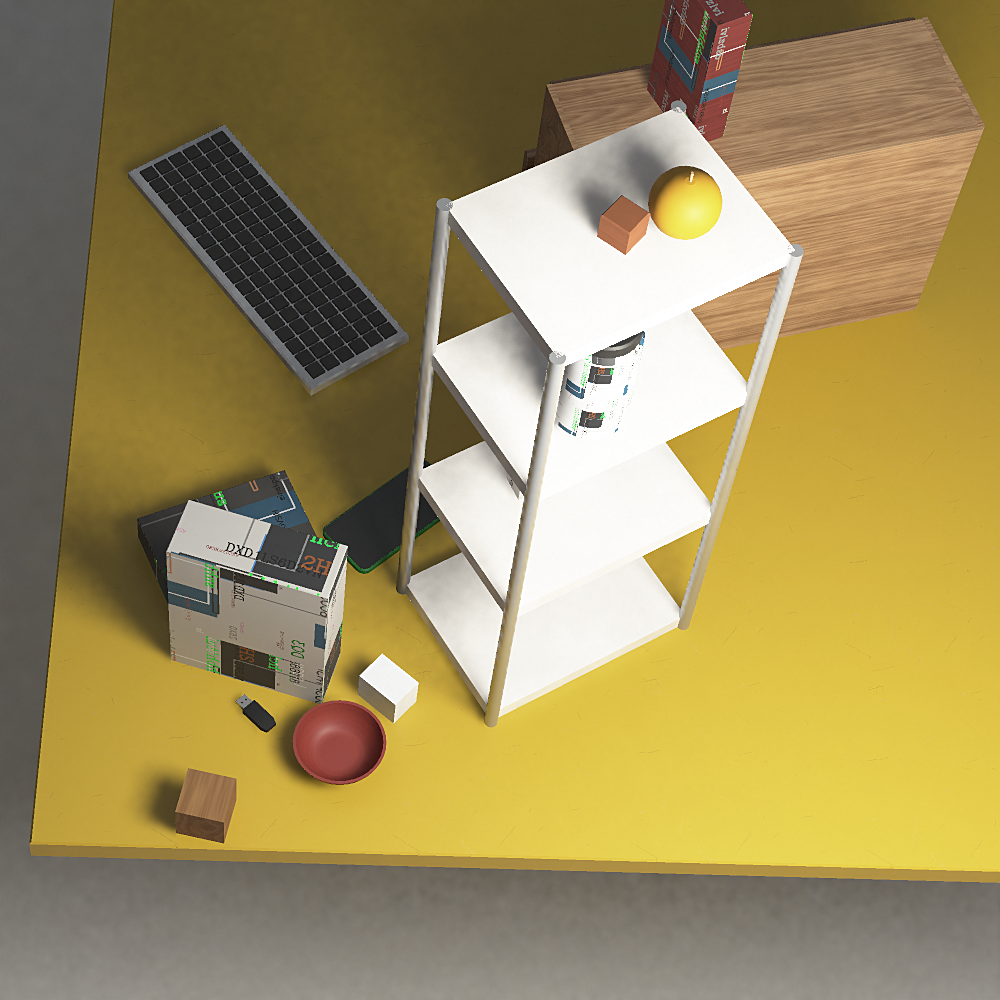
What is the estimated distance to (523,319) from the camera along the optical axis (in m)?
2.007

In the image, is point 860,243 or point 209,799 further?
point 860,243

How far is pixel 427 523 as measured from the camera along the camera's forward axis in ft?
8.549

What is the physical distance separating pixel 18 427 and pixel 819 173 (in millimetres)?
1517

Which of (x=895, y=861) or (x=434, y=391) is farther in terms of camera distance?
(x=434, y=391)

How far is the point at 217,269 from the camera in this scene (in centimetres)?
275.1

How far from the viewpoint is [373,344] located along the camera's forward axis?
106.77 inches

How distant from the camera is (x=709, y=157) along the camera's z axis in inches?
82.85

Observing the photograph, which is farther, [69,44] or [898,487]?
[69,44]

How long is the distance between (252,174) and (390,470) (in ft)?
1.352

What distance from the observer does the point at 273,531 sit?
7.704 ft

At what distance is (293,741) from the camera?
95.81 inches

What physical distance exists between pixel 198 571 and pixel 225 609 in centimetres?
6.2

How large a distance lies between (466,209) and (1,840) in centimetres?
155.1

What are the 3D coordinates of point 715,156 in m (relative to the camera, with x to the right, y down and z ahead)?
(0.181, -0.288, 2.106)

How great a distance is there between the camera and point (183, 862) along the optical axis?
10.830ft

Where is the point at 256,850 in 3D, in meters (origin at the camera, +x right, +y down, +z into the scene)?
(-0.233, 0.335, 2.402)

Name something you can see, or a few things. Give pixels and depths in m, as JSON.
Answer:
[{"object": "block", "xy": [387, 688], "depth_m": 2.462}, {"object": "USB stick", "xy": [256, 713], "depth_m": 2.471}]
